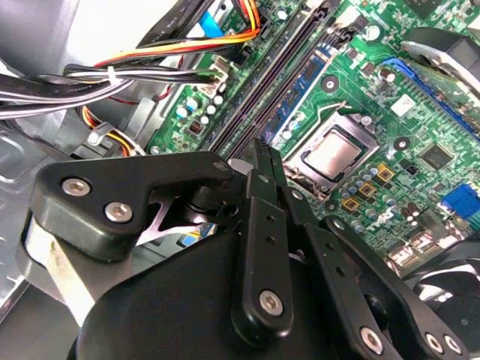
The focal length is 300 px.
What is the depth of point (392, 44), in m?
0.19
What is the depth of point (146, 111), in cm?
22.3
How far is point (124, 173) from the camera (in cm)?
8.8
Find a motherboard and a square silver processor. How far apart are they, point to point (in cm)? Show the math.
Motherboard: pixel (361, 89), depth: about 20.3 cm
Square silver processor: pixel (327, 153), depth: about 22.4 cm
Offset across the image: about 4.5 cm
Depth offset = 22.4 - 20.3 = 2.1 cm
Distance = sqrt(offset across the image^2 + depth offset^2) = sqrt(4.5^2 + 2.1^2) = 5.0 cm
